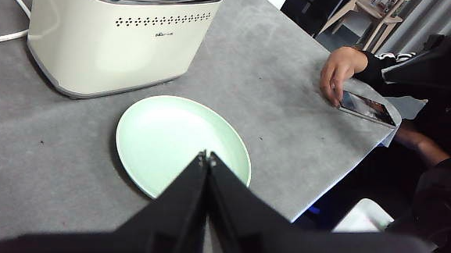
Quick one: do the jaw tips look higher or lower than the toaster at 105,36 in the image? lower
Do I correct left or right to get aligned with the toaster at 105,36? left
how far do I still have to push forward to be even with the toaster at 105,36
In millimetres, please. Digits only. 316
